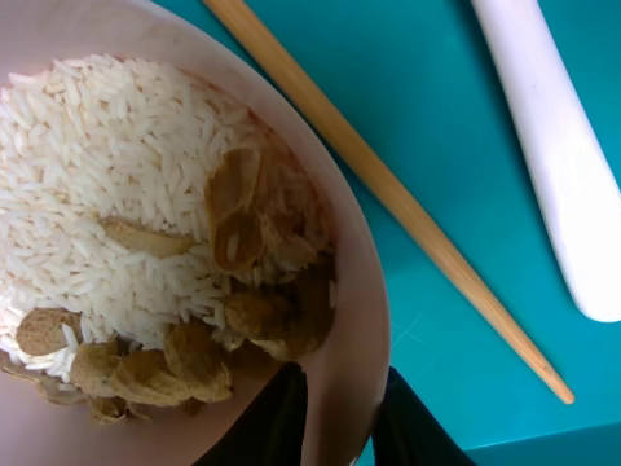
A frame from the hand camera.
(1) How far is the point at (256, 133) from me, looking through this camera (cm)? Write numbers in words.
Solution: Nine centimetres
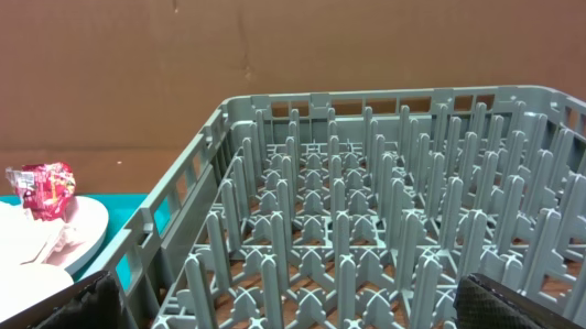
(2) How far is the point at (454, 319) from me, looking through this camera (cm)? Write numbers in words.
Solution: Twenty-eight centimetres
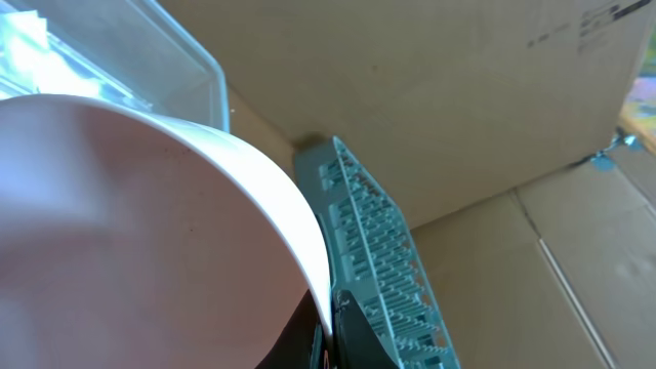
(3) How far is the point at (281, 71) from me, looking through this camera (cm)? Write numbers in words.
Solution: Sixty-two centimetres
